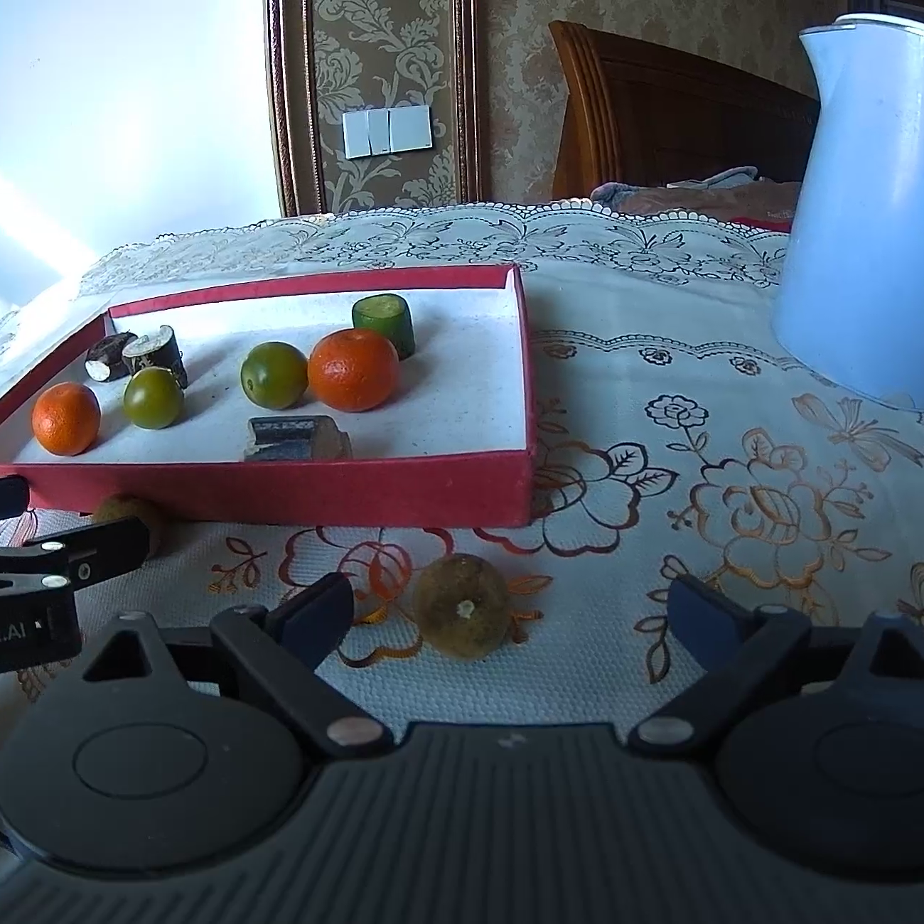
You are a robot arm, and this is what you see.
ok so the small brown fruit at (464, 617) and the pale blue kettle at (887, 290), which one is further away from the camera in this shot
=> pale blue kettle
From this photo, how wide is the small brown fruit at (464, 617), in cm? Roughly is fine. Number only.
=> 3
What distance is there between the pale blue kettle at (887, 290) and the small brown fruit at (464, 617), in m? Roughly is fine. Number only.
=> 0.28
